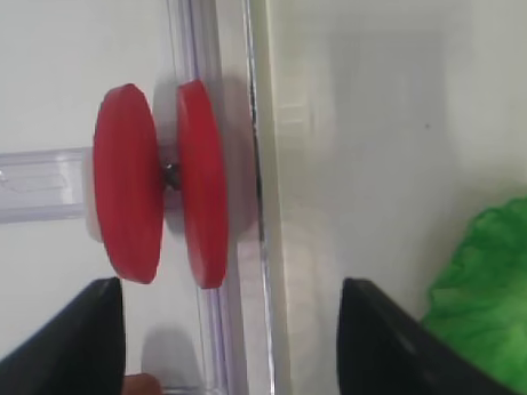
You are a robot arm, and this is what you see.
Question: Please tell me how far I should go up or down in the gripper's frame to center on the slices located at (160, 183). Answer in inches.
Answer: 1.1 inches down

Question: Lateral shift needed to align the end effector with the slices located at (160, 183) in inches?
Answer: 1.2 inches left

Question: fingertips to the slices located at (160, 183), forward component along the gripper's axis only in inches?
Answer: Roughly 5.3 inches

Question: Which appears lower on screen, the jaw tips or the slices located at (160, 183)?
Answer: The jaw tips

